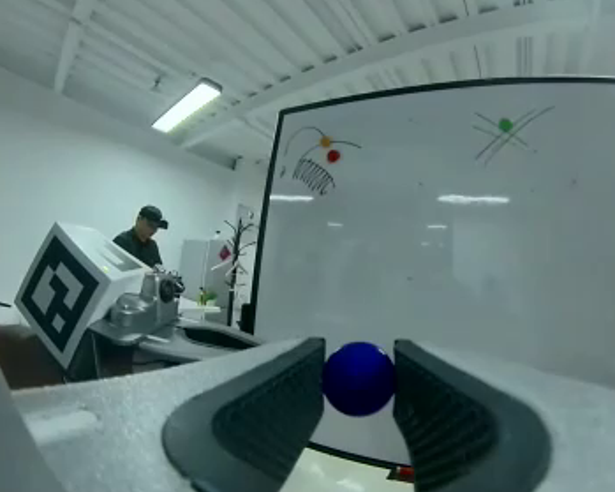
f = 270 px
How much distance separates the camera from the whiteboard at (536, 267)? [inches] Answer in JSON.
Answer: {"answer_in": 15.5}
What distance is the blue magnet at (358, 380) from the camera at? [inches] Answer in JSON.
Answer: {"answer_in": 3.9}
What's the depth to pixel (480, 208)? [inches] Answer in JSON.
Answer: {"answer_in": 18.1}
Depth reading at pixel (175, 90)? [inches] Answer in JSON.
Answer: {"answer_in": 95.5}
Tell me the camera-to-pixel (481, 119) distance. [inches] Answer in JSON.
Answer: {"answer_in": 18.5}
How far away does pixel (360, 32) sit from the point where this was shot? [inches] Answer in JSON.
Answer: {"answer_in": 59.9}
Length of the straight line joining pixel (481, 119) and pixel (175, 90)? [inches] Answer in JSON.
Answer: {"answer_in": 116.5}
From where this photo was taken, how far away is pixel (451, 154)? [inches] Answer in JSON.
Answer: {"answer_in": 19.7}
